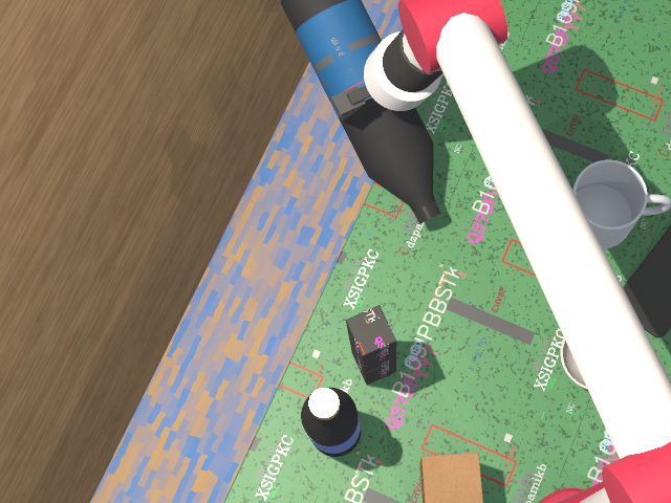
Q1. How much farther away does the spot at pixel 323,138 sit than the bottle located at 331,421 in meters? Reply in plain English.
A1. It's 1.10 m farther away.

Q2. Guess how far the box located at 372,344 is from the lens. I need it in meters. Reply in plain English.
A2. The box located at 372,344 sits about 1.18 m away.

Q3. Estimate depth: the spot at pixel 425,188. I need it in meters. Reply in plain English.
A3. 1.35 m.

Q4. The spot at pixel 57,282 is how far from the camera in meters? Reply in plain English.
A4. About 1.52 m.

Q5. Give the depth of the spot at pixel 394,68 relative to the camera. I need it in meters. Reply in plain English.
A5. Looks like 1.19 m.

